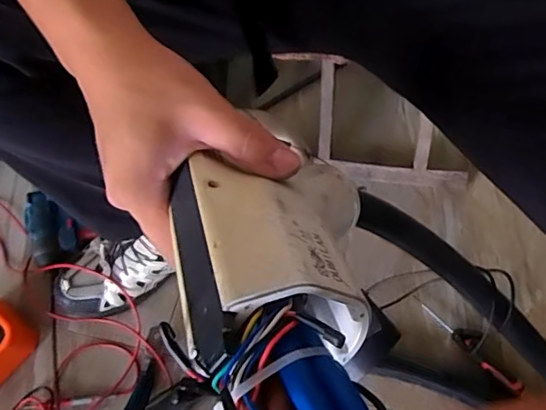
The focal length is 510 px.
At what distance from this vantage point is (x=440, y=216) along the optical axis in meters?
0.72

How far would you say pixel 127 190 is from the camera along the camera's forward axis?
27.0cm

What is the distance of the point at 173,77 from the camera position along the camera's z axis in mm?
273

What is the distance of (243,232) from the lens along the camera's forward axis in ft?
0.74

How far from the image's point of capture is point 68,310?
72.6 cm

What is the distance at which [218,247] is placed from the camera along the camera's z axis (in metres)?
0.22

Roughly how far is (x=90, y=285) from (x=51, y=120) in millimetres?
313

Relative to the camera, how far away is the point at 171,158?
0.887ft

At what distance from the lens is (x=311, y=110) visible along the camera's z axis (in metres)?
0.83

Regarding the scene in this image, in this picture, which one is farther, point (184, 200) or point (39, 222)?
point (39, 222)

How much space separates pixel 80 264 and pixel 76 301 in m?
0.05

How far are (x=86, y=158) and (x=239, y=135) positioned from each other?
261mm

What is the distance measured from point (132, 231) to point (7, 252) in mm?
304

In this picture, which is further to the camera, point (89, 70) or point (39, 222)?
point (39, 222)

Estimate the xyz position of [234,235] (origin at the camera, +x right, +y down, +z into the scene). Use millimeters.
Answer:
(-16, 13, 223)

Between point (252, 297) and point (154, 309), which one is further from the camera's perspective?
point (154, 309)

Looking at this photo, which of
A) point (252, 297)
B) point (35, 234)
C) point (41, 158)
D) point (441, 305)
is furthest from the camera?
point (35, 234)

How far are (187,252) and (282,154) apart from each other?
7.1 cm

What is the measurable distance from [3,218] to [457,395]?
706 mm

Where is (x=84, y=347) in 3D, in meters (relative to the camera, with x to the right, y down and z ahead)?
(-0.251, 0.191, 0.726)

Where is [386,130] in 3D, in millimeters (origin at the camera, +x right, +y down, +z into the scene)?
(180, -117, 784)

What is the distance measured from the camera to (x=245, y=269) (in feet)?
0.68

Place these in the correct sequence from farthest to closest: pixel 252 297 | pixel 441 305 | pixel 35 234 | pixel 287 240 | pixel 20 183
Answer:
pixel 20 183 > pixel 35 234 > pixel 441 305 > pixel 287 240 > pixel 252 297
